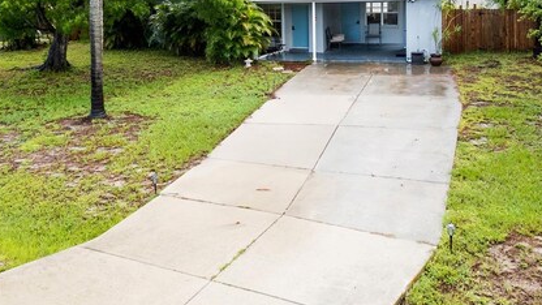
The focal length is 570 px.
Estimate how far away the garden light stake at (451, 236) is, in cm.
564.5
